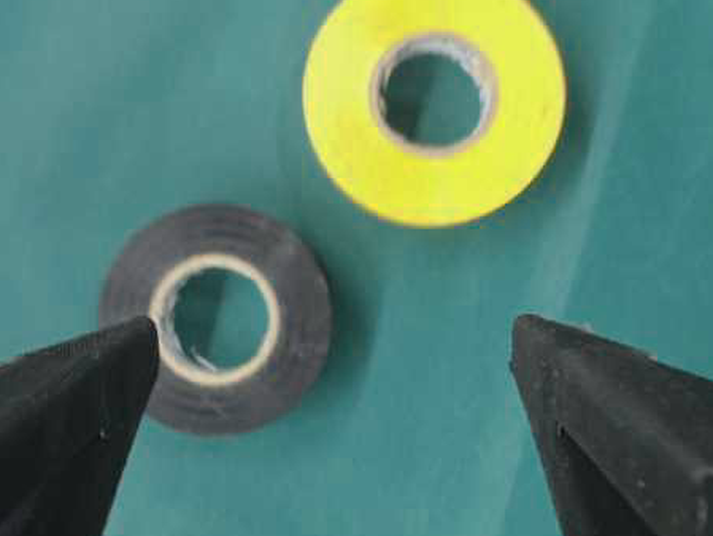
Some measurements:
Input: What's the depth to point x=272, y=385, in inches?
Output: 11.1 in
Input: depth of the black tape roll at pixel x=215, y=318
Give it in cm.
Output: 29.6 cm
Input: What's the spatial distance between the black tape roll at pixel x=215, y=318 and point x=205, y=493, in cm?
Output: 5.2 cm
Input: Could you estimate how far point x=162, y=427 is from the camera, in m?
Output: 0.299 m
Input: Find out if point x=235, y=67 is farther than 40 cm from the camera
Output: No
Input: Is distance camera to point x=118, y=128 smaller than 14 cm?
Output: No
